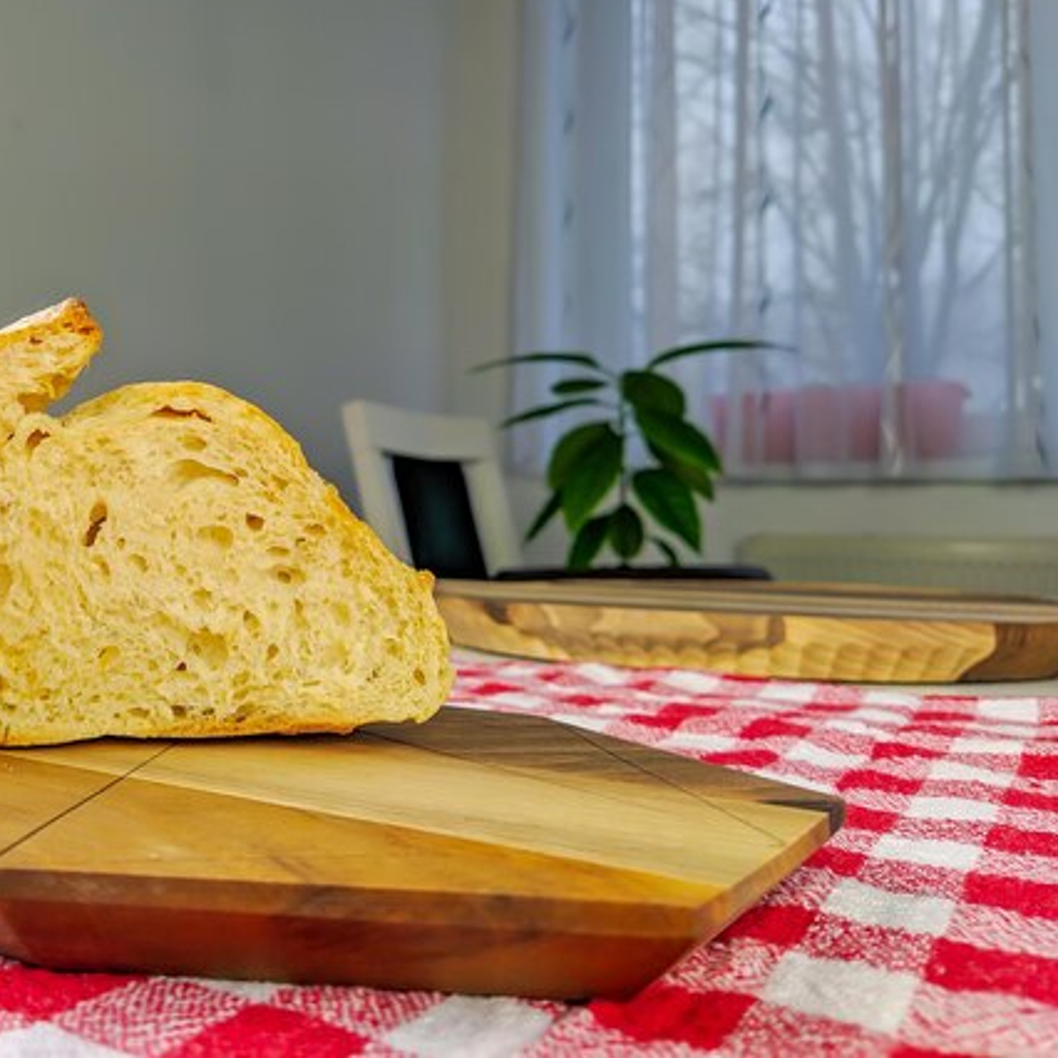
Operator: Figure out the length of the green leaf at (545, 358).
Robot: Roughly 0.20 m
